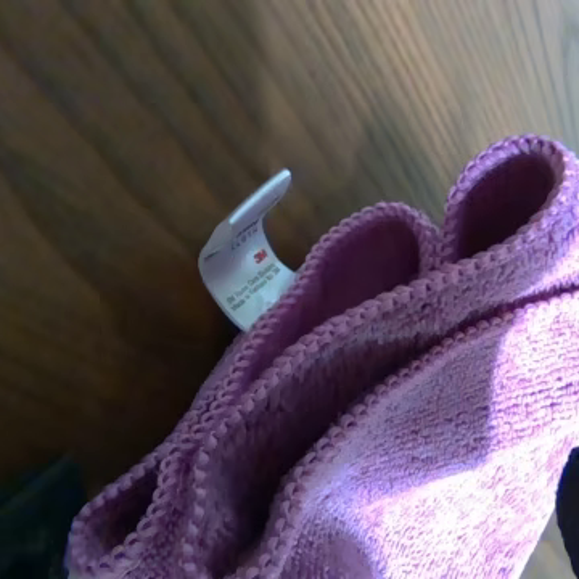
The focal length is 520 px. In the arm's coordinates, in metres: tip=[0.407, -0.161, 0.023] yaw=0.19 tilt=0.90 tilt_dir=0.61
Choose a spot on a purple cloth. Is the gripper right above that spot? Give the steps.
Purple cloth: pixel (475, 407)
Where the gripper would land: (304, 475)
Offset right in the picture ≈ 0.039 m
Offset up in the picture ≈ 0.006 m
Picture right, in the arm's axes = (cos(yaw), sin(yaw)) = (cos(0.19), sin(0.19)) = (0.982, 0.189)
Picture up, in the arm's axes = (-sin(yaw), cos(yaw)) = (-0.189, 0.982)
Move = offset right * picture right + offset up * picture up = 0.039 * (0.982, 0.189) + 0.006 * (-0.189, 0.982) = (0.037, 0.013) m
Target = tip + move = (0.407, -0.161) + (0.037, 0.013) = (0.444, -0.148) m
Length of the move = sqrt(0.037^2 + 0.013^2) = 0.039 m
Lined up (within 0.02 m)? 0.039 >= 0.02, so no
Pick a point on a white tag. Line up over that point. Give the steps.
White tag: pixel (246, 275)
Where the gripper would land: (304, 475)
Offset right in the picture ≈ 0.016 m (measured parallel to the ground, though from here the point appears left of the landing spot)
Offset up in the picture ≈ 0.032 m
Picture right, in the arm's axes = (cos(yaw), sin(yaw)) = (cos(0.19), sin(0.19)) = (0.982, 0.189)
Picture up, in the arm's axes = (-sin(yaw), cos(yaw)) = (-0.189, 0.982)
Move = offset right * picture right + offset up * picture up = 0.016 * (0.982, 0.189) + 0.032 * (-0.189, 0.982) = (0.010, 0.034) m
Target = tip + move = (0.407, -0.161) + (0.010, 0.034) = (0.417, -0.127) m
Length of the move = sqrt(0.010^2 + 0.034^2) = 0.035 m
Already lined up (within 0.02 m)? 0.035 >= 0.02, so no
